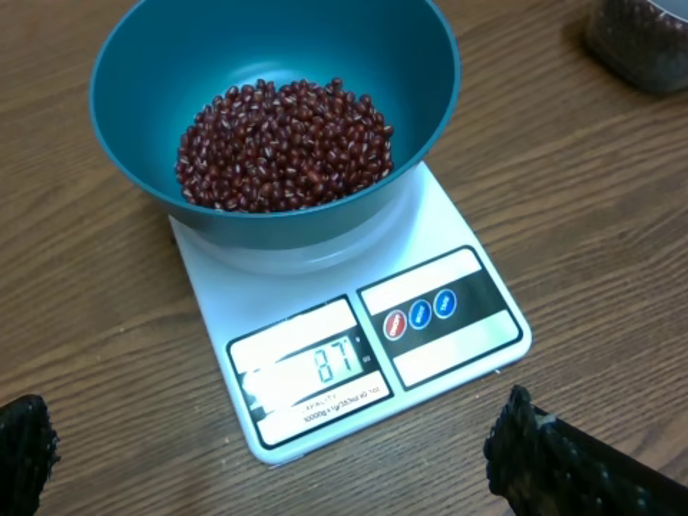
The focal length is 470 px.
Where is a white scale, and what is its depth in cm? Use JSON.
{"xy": [371, 337], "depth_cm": 23.4}
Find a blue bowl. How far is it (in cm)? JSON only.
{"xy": [275, 116], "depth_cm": 25.8}
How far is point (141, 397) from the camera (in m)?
0.247
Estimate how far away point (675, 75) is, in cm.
28.8
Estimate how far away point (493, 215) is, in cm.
27.9
